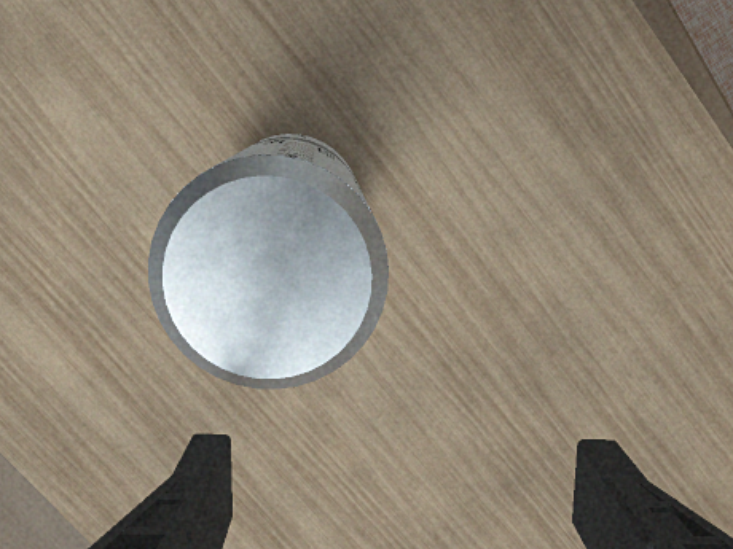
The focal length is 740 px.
what is distance between the can near column 270, row 266 and the spot at pixel column 349, row 7
Answer in inches. Digits only. 6.0
Estimate the extra distance from the camera to the spot at pixel column 378, row 535 compared with the can near column 270, row 266. Answer in inches. Digits only. 6.5
So how far away from us is the spot at pixel column 107, row 156 in this picture? Answer in inches. Digits only. 11.1
From this vantage point, how far off is the spot at pixel column 403, row 50? Answer in inches. Digits only. 11.0
How far does the camera sit from the spot at pixel column 349, row 7? Answer in inches. Digits only. 10.8
Is the spot at pixel column 357, row 463 less than 8 inches away from where the picture was taken? (yes/no) No.
What is the distance between the camera and the spot at pixel column 47, row 320? Answer in inches. Digits only. 11.6
Estimate how far from the lens the spot at pixel column 72, row 422 is. Answer in inches. Digits only. 12.0
